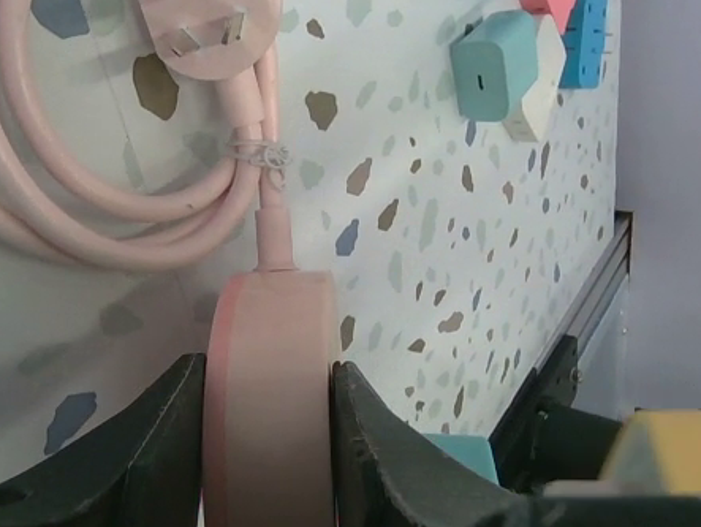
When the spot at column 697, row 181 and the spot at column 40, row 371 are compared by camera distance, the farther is the spot at column 697, row 181.
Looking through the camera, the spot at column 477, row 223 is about 36.8 cm away.
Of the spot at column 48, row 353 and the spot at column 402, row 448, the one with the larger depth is the spot at column 48, row 353.
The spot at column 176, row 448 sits 10.7 cm from the camera.
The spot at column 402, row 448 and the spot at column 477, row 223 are 29.1 cm apart.
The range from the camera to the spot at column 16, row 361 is 14.9 cm.
